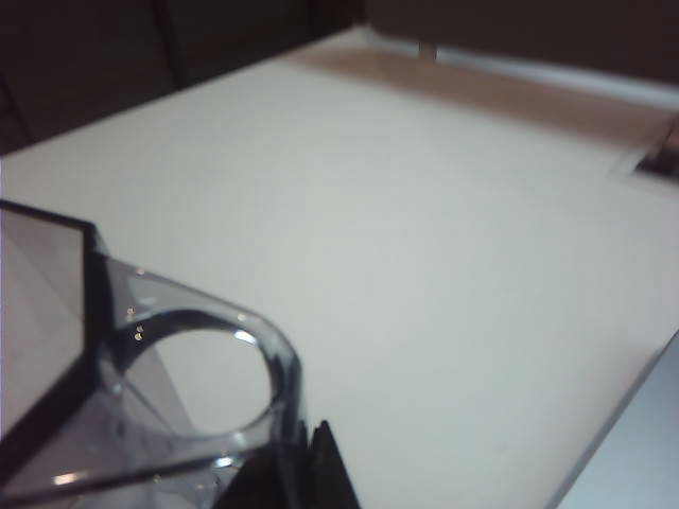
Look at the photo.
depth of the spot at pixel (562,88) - 54 centimetres
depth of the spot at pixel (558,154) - 43 centimetres
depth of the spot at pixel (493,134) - 47 centimetres
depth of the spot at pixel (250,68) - 70 centimetres
